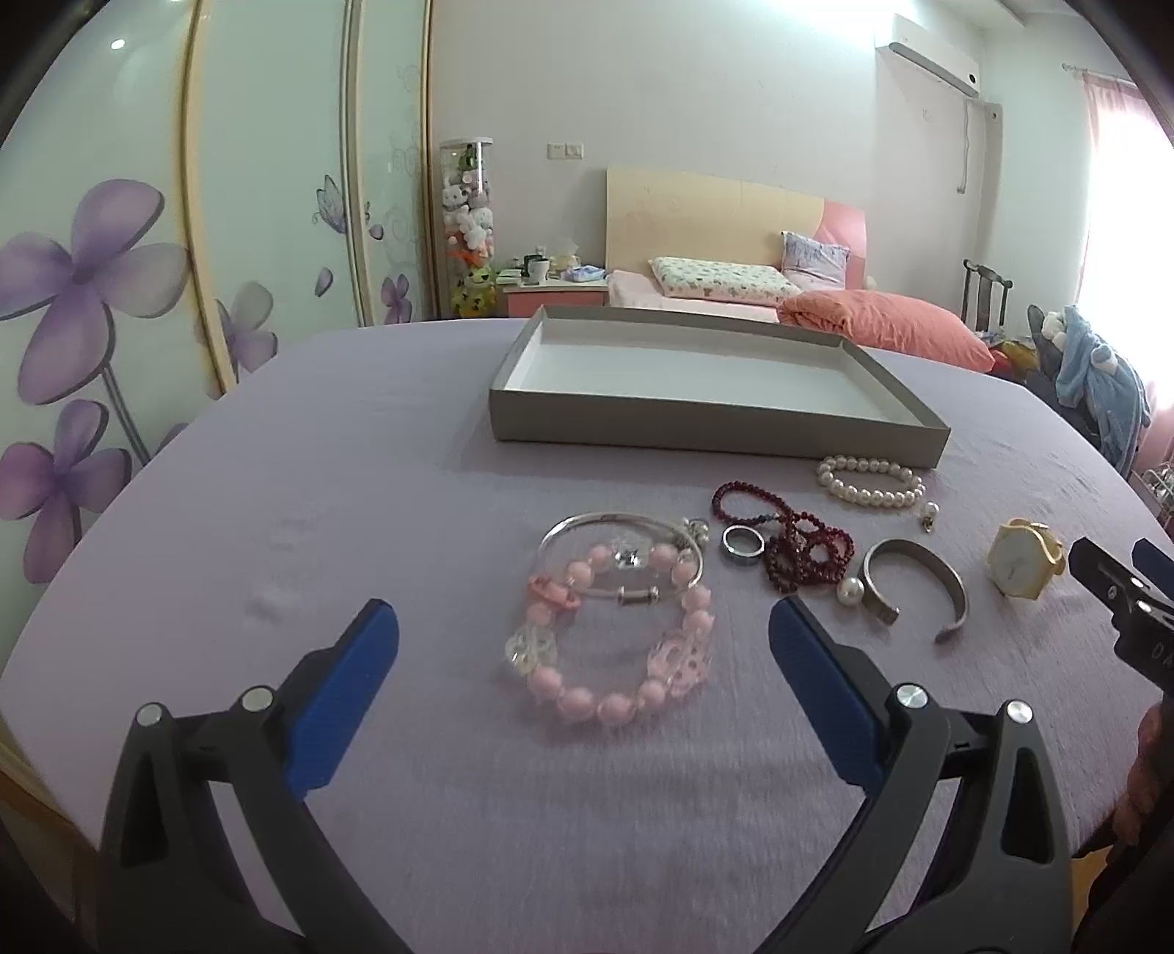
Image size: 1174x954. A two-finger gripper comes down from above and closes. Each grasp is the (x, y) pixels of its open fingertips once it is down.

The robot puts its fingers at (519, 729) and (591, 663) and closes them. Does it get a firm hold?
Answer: Yes

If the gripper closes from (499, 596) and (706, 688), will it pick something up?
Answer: No

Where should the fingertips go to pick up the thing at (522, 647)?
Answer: [[540, 572], [682, 714]]

